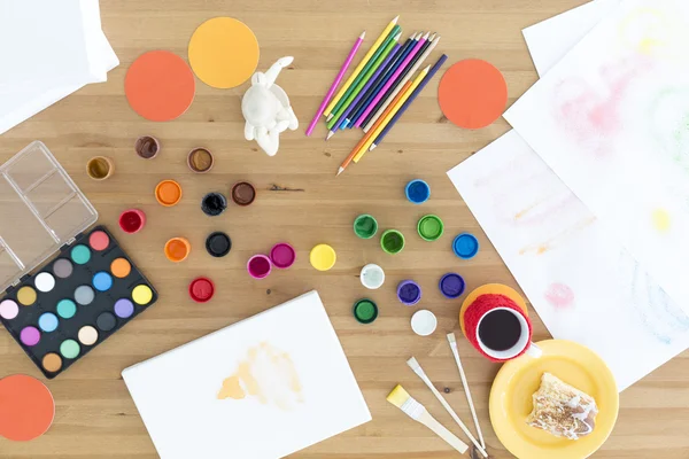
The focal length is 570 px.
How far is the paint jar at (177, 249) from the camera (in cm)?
99.4
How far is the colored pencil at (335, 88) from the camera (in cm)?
98.2
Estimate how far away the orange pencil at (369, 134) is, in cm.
99.0
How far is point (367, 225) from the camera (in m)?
0.999
